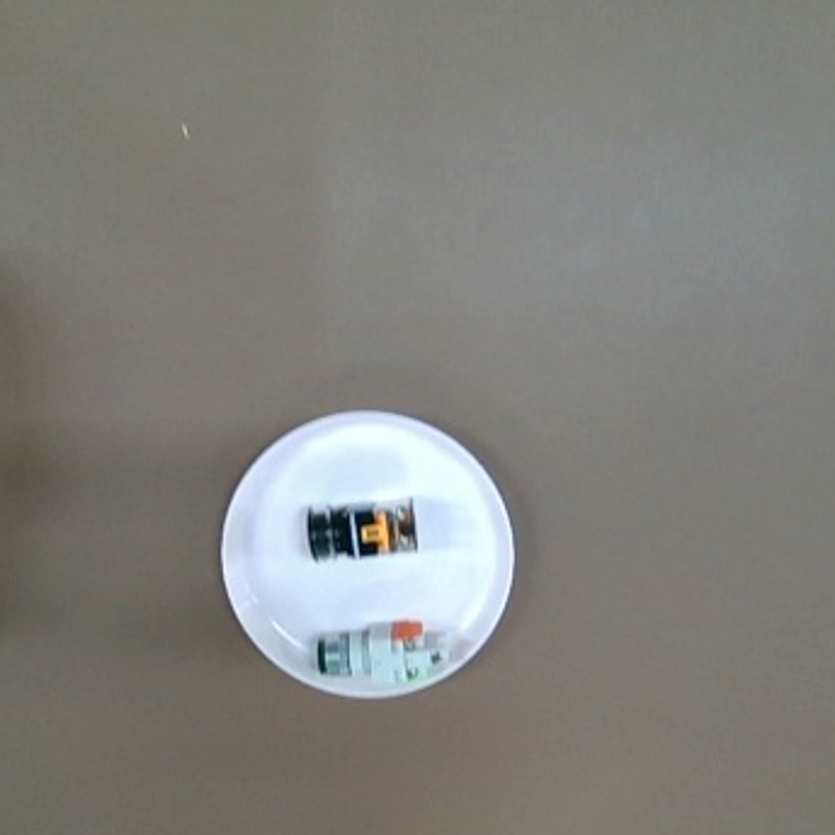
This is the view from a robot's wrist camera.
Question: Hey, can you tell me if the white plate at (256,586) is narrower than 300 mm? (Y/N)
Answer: Y

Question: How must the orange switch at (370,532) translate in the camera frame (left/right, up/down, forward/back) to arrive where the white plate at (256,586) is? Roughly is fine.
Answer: left 75 mm / down 34 mm / forward 36 mm

